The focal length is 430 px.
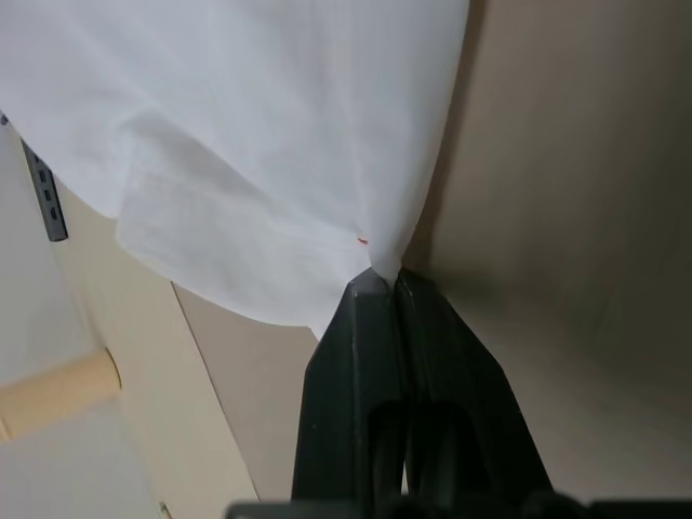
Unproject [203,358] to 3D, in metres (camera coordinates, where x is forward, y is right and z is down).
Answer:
(0.235, -0.076, 0.054)

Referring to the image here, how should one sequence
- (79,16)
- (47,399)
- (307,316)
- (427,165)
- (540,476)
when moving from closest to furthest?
(540,476) < (427,165) < (307,316) < (79,16) < (47,399)

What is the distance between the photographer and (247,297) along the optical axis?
0.454ft

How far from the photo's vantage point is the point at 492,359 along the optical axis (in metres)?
0.066

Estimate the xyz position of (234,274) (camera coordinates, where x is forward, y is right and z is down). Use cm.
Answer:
(14.0, -3.5, 0.4)

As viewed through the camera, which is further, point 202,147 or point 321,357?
point 202,147

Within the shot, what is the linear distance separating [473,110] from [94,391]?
563 millimetres

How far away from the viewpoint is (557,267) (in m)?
0.073

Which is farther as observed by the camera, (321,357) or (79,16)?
(79,16)

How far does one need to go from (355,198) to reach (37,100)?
0.226 metres

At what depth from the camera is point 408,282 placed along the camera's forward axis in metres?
0.080

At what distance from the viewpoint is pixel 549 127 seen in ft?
0.222

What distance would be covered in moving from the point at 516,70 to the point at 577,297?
39 mm

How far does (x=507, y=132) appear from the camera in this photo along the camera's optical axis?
0.072m

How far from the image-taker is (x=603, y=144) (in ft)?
0.208

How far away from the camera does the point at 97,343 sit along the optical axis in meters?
0.558

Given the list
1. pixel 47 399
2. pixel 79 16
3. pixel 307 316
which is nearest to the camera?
pixel 307 316

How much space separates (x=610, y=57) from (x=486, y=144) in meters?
0.022

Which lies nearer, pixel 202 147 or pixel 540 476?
pixel 540 476

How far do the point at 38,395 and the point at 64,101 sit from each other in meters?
0.384

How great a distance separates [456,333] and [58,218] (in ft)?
1.742

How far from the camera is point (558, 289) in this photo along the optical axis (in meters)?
0.074

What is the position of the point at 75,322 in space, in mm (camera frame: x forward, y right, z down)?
(589, -372, 87)
